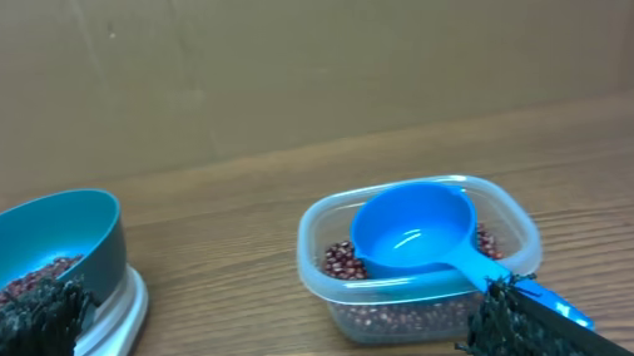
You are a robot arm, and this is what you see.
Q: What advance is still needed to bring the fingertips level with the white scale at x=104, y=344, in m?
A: 0.153m in the pointing direction.
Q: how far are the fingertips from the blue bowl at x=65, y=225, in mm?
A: 376mm.
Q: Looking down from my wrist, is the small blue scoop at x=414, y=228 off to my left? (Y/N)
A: N
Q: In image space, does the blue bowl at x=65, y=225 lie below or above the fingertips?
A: The blue bowl at x=65, y=225 appears above the fingertips in the image.
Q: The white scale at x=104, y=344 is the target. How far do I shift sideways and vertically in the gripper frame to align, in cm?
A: It's 14.1cm left and 19.6cm down.
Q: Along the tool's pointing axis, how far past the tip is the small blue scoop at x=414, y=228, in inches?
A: Approximately 7.9in.
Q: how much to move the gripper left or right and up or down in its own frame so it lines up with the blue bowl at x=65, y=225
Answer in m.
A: Shift 0.218m left and 0.159m down.
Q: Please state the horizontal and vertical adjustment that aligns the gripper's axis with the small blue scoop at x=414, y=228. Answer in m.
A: Shift 0.104m right and 0.120m down.
